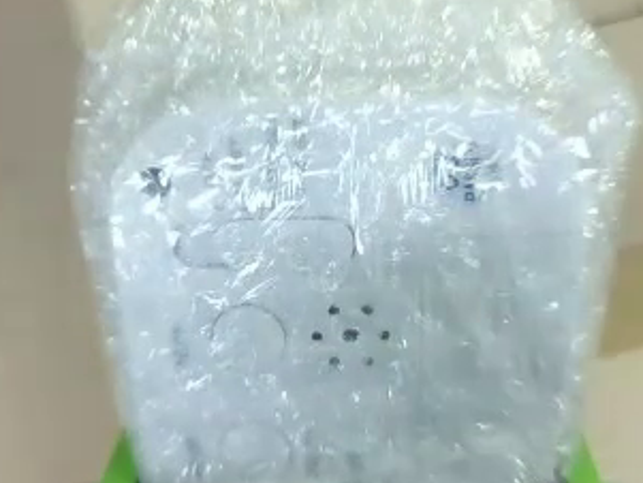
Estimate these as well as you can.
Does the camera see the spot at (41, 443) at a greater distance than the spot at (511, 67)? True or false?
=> True
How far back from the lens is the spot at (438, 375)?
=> ~104mm
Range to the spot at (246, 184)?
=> ~94mm
